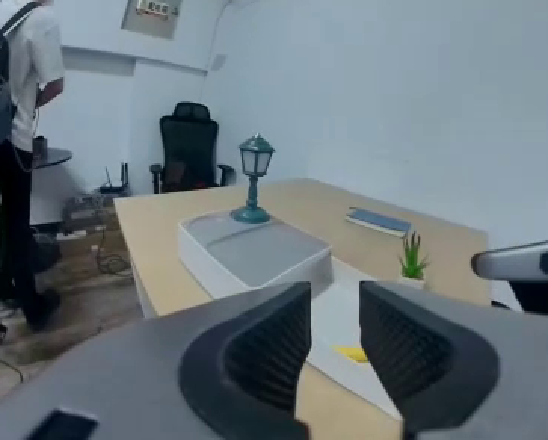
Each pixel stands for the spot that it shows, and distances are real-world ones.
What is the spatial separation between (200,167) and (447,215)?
194.8 centimetres

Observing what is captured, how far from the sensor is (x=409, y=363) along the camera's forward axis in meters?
0.068

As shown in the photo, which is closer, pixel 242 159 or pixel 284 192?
pixel 242 159

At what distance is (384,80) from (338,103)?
28.3 centimetres

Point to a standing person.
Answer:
(8,103)

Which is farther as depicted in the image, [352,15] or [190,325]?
[352,15]

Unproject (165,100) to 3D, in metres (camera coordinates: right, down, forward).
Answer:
(-1.025, -1.005, 1.844)

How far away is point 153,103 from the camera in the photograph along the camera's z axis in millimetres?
1797

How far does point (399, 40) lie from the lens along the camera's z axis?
73.8cm

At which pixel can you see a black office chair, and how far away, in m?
(189, 150), 1.962 m

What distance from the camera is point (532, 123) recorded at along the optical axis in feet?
1.488

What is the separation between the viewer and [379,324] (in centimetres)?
9.1

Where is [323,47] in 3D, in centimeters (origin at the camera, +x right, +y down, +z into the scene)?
(25.0, -99.6, 105.8)

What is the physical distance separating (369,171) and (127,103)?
1979 millimetres

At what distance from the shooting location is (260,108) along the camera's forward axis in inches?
61.58

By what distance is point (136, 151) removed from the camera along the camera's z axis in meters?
1.894

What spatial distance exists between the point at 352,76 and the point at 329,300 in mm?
1097

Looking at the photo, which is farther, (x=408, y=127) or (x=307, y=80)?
(x=307, y=80)

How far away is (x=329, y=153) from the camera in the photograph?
47.07 inches
